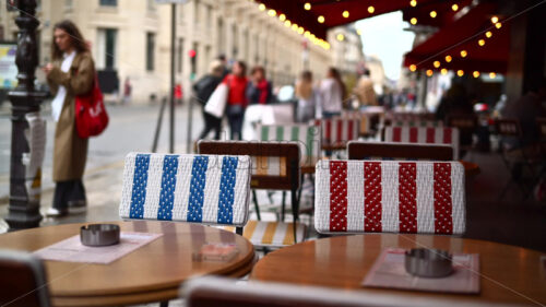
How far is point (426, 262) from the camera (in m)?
1.957
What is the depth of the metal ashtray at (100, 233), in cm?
221.7
